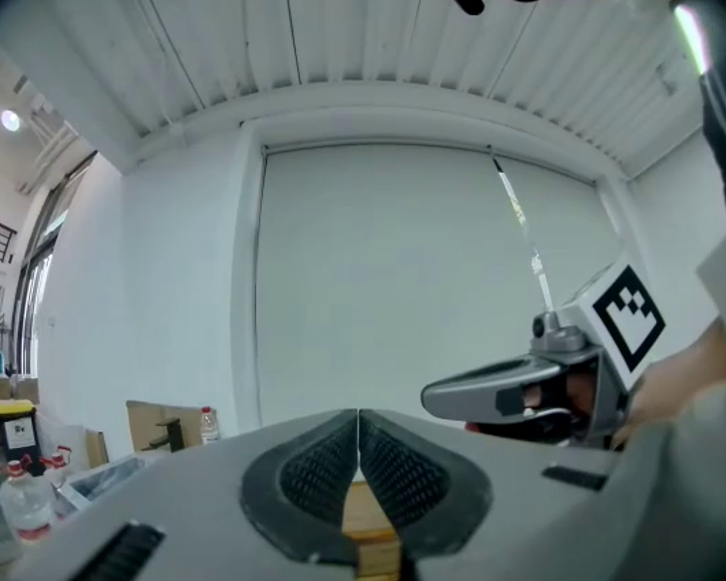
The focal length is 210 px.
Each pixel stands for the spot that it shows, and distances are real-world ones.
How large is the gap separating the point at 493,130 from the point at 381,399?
196.8cm

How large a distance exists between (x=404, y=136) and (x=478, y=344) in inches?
56.66

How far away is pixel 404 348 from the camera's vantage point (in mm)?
926

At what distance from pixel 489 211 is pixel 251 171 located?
149.8cm

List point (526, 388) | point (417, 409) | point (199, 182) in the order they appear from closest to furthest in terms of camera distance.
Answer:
point (526, 388) < point (417, 409) < point (199, 182)

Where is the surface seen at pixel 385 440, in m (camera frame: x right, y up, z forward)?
(0.010, -0.066, 0.077)

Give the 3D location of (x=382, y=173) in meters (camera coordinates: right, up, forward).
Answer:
(0.129, 0.747, 1.227)

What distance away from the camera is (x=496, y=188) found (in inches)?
50.28

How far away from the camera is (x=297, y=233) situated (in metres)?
1.066

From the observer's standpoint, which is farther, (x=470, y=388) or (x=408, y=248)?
(x=408, y=248)

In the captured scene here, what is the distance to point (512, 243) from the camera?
1145 millimetres

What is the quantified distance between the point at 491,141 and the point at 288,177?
1541mm

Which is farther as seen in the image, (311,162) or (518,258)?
(311,162)

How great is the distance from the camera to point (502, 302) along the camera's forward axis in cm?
102.5

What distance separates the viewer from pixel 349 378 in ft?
2.856

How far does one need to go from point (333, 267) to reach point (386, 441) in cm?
97.3

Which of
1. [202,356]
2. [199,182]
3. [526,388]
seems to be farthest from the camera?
[199,182]

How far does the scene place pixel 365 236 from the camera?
1083 mm

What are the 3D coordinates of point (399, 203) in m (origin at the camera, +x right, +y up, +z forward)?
(0.213, 0.510, 1.161)

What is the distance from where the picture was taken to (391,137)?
50.53 inches

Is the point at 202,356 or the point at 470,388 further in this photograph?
the point at 202,356

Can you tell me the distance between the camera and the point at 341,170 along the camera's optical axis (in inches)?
47.95

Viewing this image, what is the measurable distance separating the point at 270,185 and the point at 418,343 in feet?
4.134
